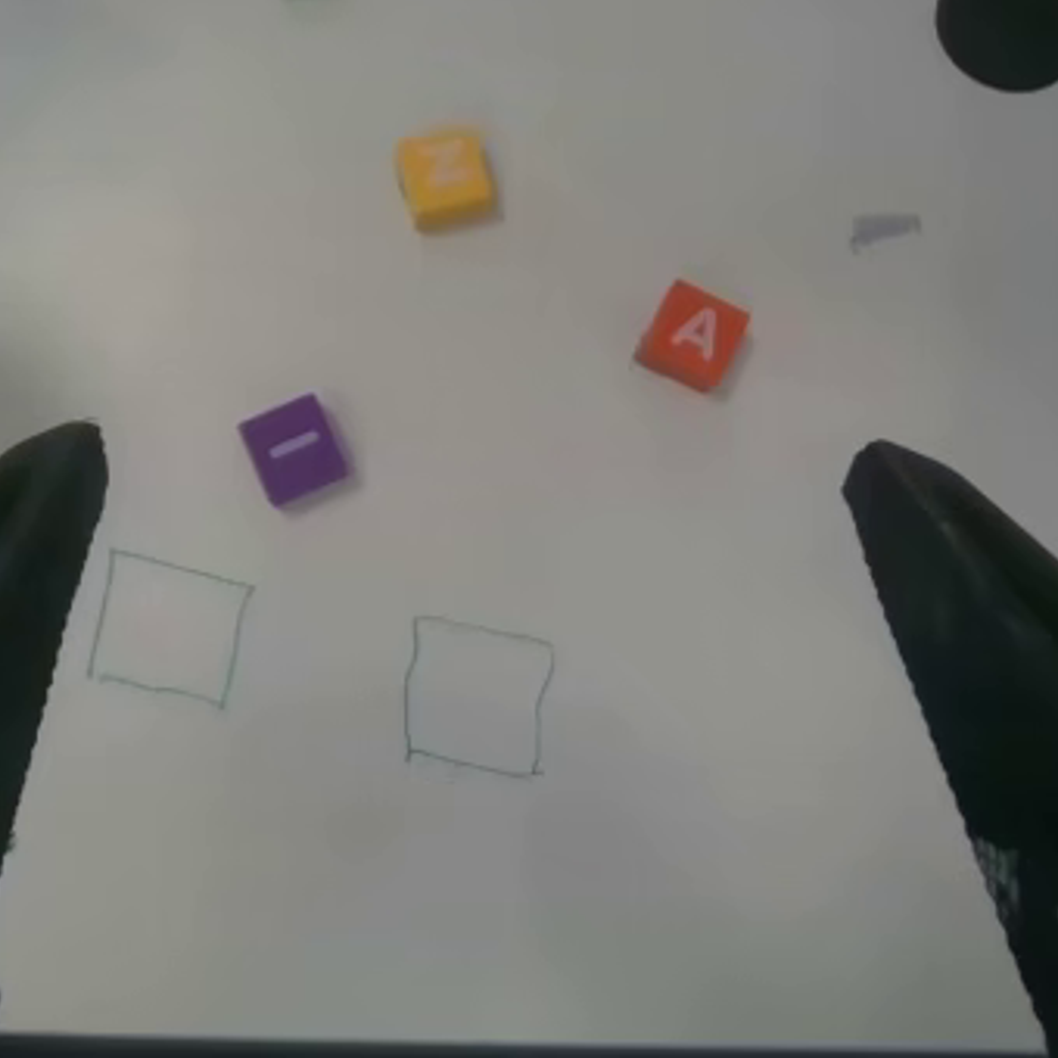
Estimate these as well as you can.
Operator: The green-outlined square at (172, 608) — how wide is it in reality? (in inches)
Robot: 2.0 inches.
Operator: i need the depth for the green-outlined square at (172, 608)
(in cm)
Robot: 36.0 centimetres.
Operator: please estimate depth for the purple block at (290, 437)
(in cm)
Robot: 35.4 centimetres.
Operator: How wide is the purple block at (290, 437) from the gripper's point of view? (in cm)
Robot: 3.0 centimetres.
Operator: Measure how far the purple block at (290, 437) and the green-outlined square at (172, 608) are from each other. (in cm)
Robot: 7.4 centimetres.
